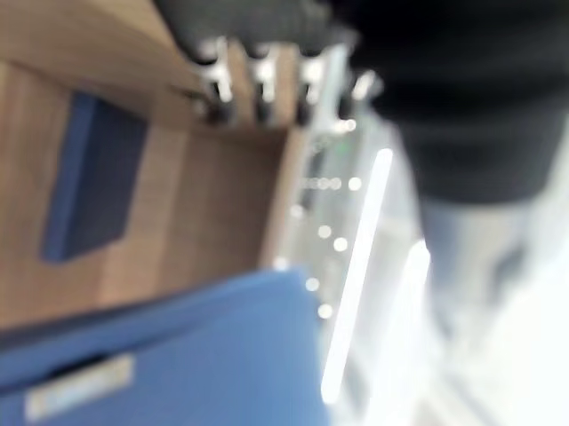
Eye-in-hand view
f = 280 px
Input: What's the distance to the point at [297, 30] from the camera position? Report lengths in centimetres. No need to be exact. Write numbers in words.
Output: Seven centimetres
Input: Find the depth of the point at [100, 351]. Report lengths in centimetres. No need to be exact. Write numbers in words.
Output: Ten centimetres
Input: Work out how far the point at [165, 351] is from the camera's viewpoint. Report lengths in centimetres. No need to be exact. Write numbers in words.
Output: Eleven centimetres
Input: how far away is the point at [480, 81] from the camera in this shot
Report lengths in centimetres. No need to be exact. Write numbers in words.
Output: Eight centimetres
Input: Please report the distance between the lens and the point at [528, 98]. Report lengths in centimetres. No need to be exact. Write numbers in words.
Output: Eight centimetres
